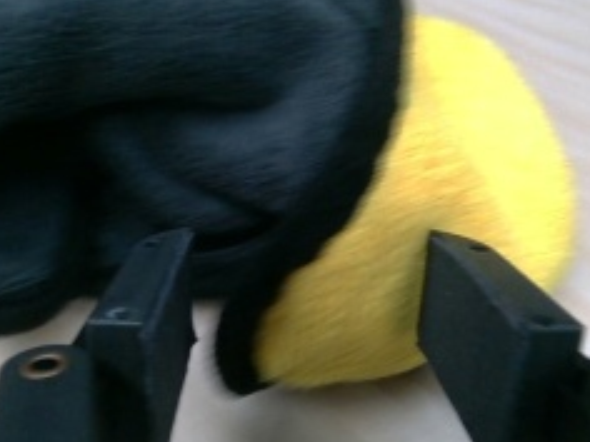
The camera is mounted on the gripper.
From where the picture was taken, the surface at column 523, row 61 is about 21.2cm away.
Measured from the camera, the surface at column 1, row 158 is 11.4cm away.
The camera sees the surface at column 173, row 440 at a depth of 12.1cm.
